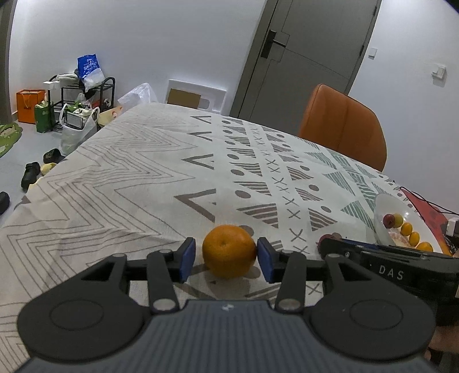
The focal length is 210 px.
**Question:** The orange at <228, 248> is the destination. Which way should the white plate at <387, 203> be pushed: left or right?
a. right
b. left
**Answer:** b. left

**Question:** quick one: does the rack at <106, 86> move right or left to get to the red fruit at <387, 220>?
a. right
b. left
**Answer:** a. right

**Question:** When the white plate at <387, 203> is the comparison point, does the rack at <106, 86> sit farther from the camera or closer to it?
a. farther
b. closer
**Answer:** a. farther

